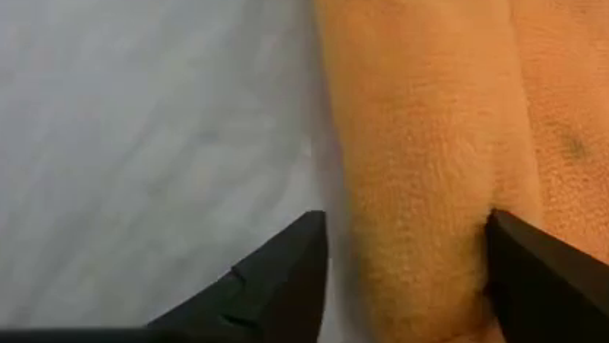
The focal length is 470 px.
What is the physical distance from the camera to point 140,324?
10.3 cm

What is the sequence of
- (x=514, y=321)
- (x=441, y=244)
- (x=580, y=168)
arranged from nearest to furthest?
(x=514, y=321), (x=441, y=244), (x=580, y=168)

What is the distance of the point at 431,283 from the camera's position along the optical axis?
0.340 feet

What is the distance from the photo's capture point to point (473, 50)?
12.0cm

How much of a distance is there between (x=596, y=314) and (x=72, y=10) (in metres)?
0.125

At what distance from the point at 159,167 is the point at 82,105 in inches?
0.88

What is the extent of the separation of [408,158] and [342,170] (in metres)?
0.018

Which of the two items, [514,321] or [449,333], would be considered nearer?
[514,321]

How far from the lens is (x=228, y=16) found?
0.125 meters

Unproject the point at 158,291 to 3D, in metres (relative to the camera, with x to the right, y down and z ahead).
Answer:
(-0.030, 0.025, 0.105)

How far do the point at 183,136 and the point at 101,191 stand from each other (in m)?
0.021

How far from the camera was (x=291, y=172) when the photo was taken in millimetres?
117

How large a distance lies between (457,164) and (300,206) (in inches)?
1.53

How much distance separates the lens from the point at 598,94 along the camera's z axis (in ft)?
0.454

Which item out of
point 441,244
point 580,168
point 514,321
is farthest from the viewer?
point 580,168

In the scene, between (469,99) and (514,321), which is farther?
(469,99)

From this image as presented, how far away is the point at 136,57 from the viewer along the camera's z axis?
0.118 meters

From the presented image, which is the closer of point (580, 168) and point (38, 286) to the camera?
point (38, 286)

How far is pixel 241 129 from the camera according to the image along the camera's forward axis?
0.118 m

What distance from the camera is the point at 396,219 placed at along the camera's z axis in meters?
0.106

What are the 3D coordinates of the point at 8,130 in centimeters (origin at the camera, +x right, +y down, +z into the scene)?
(-6.3, -0.9, 10.9)

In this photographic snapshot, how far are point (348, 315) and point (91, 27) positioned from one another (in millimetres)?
92

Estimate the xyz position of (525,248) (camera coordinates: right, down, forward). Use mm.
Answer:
(39, 14, 81)
